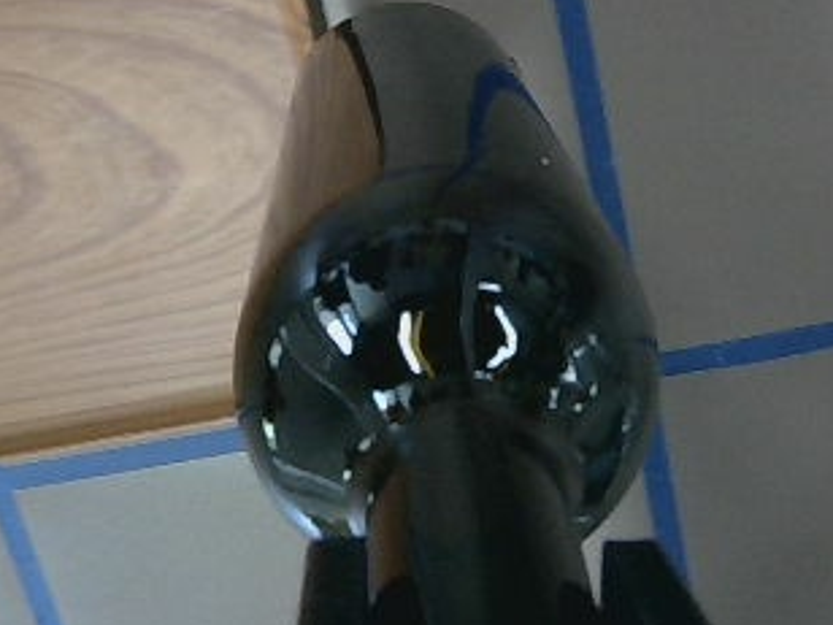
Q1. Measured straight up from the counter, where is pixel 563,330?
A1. Measured up from the counter, pixel 563,330 is at 22.9 cm.

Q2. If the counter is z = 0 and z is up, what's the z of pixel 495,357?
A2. Relative to the counter, the height of pixel 495,357 is 23.6 cm.

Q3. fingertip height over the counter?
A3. The fingertips are 27.4 cm off the counter.

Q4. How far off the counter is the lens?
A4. The lens's height over the counter is 40.7 cm.

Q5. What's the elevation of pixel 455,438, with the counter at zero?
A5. Measured up from the counter, pixel 455,438 is at 25.4 cm.

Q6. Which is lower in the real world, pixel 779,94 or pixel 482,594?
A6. Of pixel 779,94 and pixel 482,594, pixel 779,94 is lower.

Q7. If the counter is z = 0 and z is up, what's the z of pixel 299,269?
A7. Measured up from the counter, pixel 299,269 is at 21.7 cm.

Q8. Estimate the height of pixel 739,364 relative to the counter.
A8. Pixel 739,364 is 0.0 cm above the counter.

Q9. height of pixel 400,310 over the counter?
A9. Measured up from the counter, pixel 400,310 is at 23.0 cm.

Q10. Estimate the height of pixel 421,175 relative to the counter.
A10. Measured up from the counter, pixel 421,175 is at 20.2 cm.

